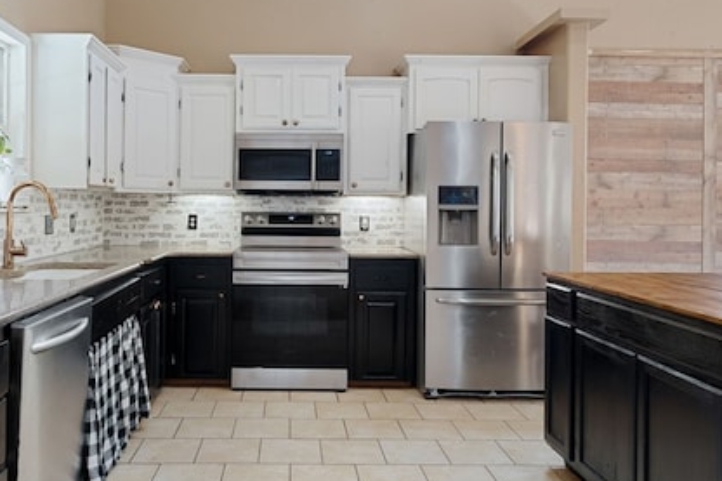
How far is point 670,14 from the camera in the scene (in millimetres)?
4865

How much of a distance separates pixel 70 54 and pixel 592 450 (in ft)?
10.6

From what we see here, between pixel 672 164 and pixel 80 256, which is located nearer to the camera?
pixel 80 256

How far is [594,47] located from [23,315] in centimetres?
459

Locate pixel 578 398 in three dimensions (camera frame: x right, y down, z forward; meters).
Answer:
(0.94, 0.69, 2.71)

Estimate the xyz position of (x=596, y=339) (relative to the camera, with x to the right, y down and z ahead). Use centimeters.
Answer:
(96, 40, 256)

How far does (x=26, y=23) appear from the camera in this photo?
2.94m

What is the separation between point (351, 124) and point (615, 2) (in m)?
2.45

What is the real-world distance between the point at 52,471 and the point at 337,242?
280 centimetres

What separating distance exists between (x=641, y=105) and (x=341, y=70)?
7.96ft

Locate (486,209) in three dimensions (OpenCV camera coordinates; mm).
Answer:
(809, -214, 3894)

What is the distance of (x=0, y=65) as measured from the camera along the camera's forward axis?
2799 mm

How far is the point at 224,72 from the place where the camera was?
14.7 ft

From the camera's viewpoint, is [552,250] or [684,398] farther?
[552,250]

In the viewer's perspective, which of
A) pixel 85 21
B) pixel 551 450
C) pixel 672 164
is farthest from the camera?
pixel 672 164

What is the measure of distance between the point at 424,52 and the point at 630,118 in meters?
1.70

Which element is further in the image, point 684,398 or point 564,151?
point 564,151

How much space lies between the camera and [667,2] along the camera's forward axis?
4.86 m

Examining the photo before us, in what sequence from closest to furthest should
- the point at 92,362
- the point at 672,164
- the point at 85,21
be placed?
1. the point at 92,362
2. the point at 85,21
3. the point at 672,164

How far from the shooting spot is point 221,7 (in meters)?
4.45

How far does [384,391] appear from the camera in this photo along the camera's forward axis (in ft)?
13.3

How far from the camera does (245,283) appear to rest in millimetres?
3903

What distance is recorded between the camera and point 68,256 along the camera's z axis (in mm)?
3443
